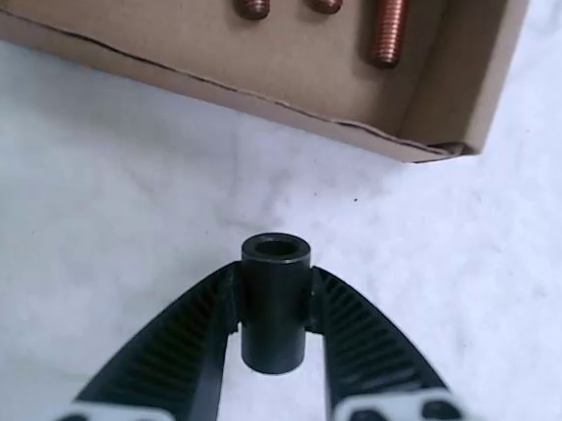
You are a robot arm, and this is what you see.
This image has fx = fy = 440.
Operator: is the spot at pixel (469, 72) further away than 10 cm from cam
Write 1 for yes and 0 for no.
Robot: 1
Operator: Tell me the distance from the viewpoint to the spot at pixel (389, 211). Give it in cm.
Robot: Roughly 16.1 cm.
Operator: How far away from the viewer does the spot at pixel (391, 75) sit, in cm?
Robot: That's 16.1 cm.
Operator: Less than 9 cm between the lens and the spot at pixel (202, 208)? Write 1 for yes and 0 for no.
Robot: 0
Operator: How long would a straight line from the spot at pixel (85, 27) to the spot at pixel (120, 159) be, in cm?
Robot: About 4.6 cm apart.
